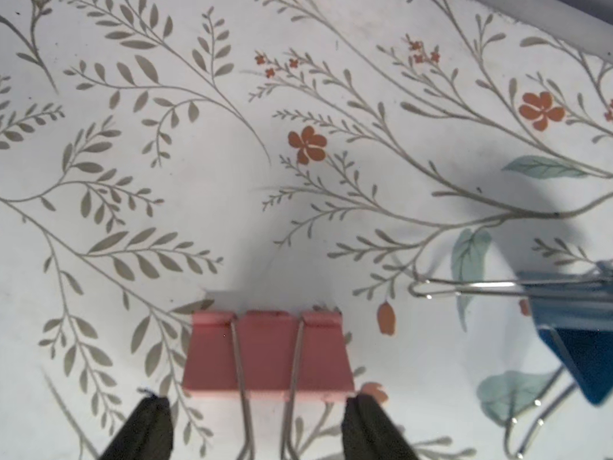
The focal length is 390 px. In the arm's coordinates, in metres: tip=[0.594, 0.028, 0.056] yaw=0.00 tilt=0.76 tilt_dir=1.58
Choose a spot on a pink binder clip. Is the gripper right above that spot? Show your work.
Pink binder clip: pixel (267, 353)
Spot straight below the gripper: (251, 402)
Error right in the picture ≈ 0.005 m
Error up in the picture ≈ 0.011 m
Picture right, in the arm's axes = (cos(yaw), sin(yaw)) = (cos(0.00), sin(0.00)) = (1.000, 0.000)
Picture up, in the arm's axes = (-sin(yaw), cos(yaw)) = (0.000, 1.000)
Move = error right × picture right + error up × picture up = 0.005 × (1.000, 0.000) + 0.011 × (0.000, 1.000) = (0.005, 0.011) m
New position = tip + move = (0.594, 0.028) + (0.005, 0.011) = (0.599, 0.039) m
Length of the move = √(0.005² + 0.011²) = 0.012 m
Lined up (within 0.02 m)? 0.012 < 0.02, so yes
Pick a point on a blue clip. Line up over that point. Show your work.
Blue clip: pixel (597, 346)
Spot straight below the gripper: (251, 402)
Error right in the picture ≈ 0.082 m
Error up in the picture ≈ 0.015 m
Picture right, in the arm's axes = (cos(yaw), sin(yaw)) = (cos(0.00), sin(0.00)) = (1.000, 0.000)
Picture up, in the arm's axes = (-sin(yaw), cos(yaw)) = (0.000, 1.000)
Move = error right × picture right + error up × picture up = 0.082 × (1.000, 0.000) + 0.015 × (0.000, 1.000) = (0.082, 0.015) m
New position = tip + move = (0.594, 0.028) + (0.082, 0.015) = (0.676, 0.043) m
Length of the move = √(0.082² + 0.015²) = 0.083 m
Lined up before moving (within 0.02 m)? 0.083 ≥ 0.02, so no
